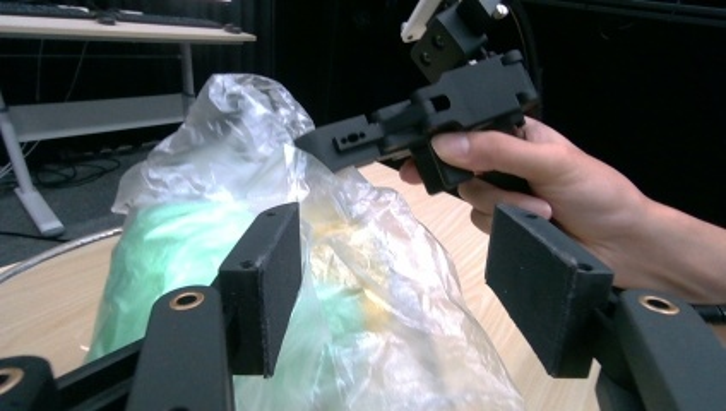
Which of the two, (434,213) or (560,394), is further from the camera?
(434,213)

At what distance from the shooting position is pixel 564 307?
0.072m

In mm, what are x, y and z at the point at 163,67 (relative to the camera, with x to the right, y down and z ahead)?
(-1106, -766, 2045)

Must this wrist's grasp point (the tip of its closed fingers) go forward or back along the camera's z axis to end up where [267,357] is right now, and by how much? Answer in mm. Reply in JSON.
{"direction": "back", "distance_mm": 39}

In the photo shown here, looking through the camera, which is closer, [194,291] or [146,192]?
[194,291]

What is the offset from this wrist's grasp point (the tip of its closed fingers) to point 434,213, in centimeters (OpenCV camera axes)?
(10.6, 0.5, 49.2)

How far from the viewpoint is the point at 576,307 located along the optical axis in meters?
0.071

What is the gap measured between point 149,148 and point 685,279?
8.506 ft

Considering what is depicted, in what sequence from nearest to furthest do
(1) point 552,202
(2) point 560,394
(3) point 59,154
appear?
(1) point 552,202
(2) point 560,394
(3) point 59,154

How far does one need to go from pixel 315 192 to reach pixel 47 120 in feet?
6.552

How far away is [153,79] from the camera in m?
2.036

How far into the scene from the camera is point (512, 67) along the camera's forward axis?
0.193 meters

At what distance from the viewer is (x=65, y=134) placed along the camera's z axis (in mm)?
1662

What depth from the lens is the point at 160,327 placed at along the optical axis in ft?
0.193

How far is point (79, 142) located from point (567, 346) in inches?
101.61

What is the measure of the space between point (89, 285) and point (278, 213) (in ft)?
1.259

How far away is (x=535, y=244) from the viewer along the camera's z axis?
81mm

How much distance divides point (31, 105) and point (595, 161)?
6.822ft

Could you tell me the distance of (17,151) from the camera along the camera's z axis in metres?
1.529

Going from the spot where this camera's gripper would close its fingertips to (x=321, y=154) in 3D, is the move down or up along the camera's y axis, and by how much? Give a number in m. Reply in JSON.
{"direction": "up", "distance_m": 0.033}

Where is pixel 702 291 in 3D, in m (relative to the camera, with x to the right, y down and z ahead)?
(0.181, 0.046, 0.197)

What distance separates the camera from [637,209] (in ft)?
0.621

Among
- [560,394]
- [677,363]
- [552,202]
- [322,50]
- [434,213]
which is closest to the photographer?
[677,363]

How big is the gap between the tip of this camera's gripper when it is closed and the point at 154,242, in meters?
0.105

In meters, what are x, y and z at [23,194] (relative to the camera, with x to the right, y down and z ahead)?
(-1.462, -0.049, 1.586)

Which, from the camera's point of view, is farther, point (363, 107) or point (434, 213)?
point (363, 107)

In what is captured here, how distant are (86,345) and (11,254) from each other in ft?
4.779
